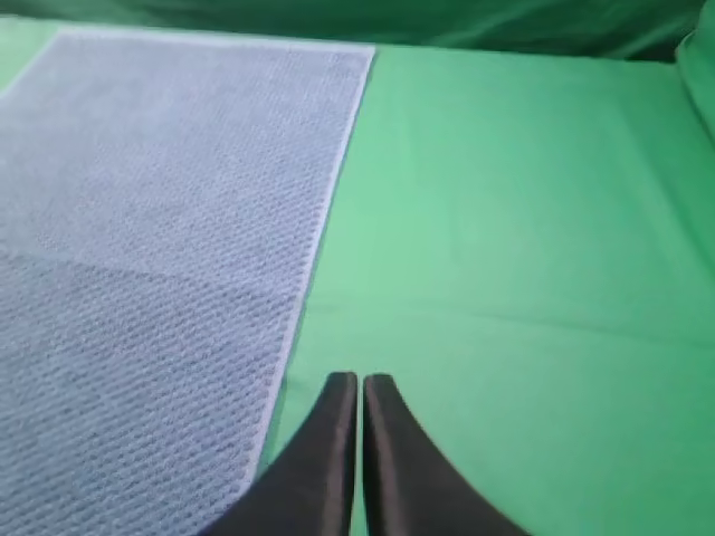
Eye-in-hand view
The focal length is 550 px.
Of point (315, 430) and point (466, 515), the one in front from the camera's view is point (466, 515).
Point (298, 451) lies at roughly 8.5 centimeters from the camera.
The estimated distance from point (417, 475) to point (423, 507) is 0.8 centimeters.
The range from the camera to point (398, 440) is 8.8 centimeters.
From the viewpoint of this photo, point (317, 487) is 7.6 centimeters away.
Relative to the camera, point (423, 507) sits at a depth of 7.1 centimeters.
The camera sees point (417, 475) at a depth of 7.9 centimeters.
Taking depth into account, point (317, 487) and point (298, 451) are 1.0 centimeters apart.
